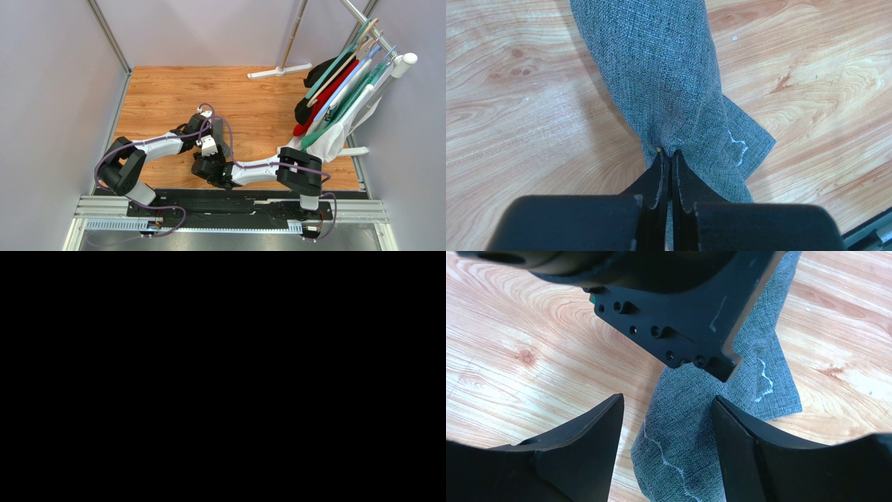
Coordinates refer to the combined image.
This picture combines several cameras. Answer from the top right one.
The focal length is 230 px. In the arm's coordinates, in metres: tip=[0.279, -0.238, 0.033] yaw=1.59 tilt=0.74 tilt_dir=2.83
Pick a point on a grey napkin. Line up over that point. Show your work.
Grey napkin: at (660, 68)
Spot straight below the gripper: (662, 146)
Error right in the picture ~ -0.013 m
Error up in the picture ~ 0.054 m
Picture right, in the arm's axes = (cos(yaw), sin(yaw)) = (cos(1.59), sin(1.59)) = (-0.019, 1.000)
Picture up, in the arm's axes = (-sin(yaw), cos(yaw)) = (-1.000, -0.019)
Move = error right * picture right + error up * picture up = -0.013 * (-0.019, 1.000) + 0.054 * (-1.000, -0.019) = (-0.054, -0.014) m
Goal = tip + move = (0.279, -0.238) + (-0.054, -0.014) = (0.225, -0.252) m
Distance to move = sqrt((-0.054)**2 + (-0.014)**2) = 0.056 m
Lined up before the move (within 0.02 m)? 0.056 >= 0.02, so no
